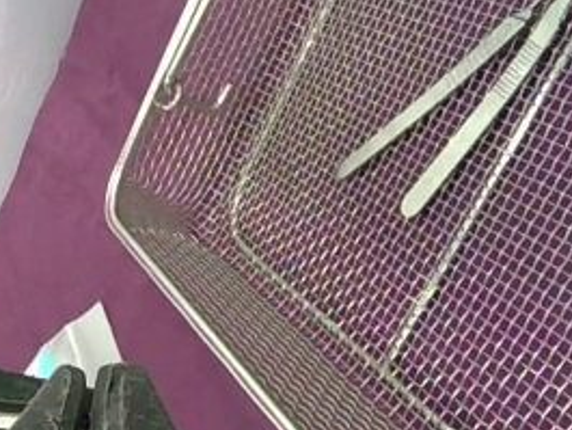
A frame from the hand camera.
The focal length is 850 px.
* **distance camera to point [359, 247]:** 0.397 m
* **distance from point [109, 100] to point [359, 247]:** 0.308 m
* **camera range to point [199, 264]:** 0.438 m
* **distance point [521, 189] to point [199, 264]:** 0.167 m
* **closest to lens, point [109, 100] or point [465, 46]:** point [465, 46]
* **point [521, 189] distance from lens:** 0.341 m
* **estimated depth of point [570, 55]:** 0.342 m
